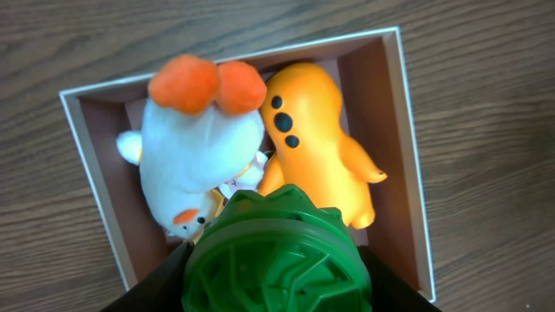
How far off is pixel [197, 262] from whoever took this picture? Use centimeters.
7.2cm
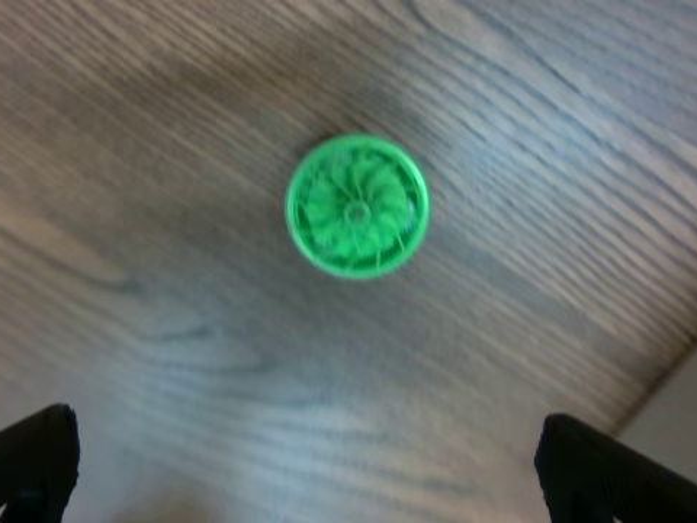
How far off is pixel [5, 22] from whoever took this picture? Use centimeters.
17.6cm
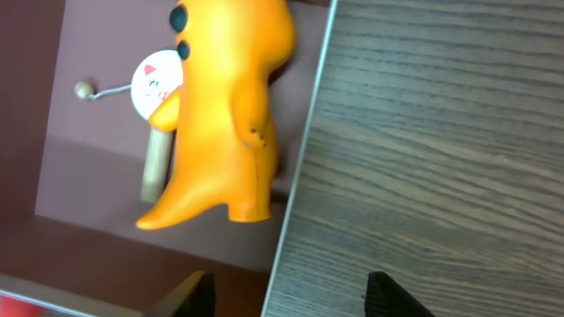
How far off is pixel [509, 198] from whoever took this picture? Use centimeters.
22.3cm
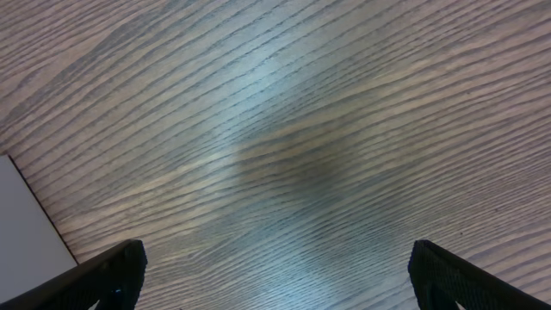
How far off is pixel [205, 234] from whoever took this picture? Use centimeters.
24.1cm
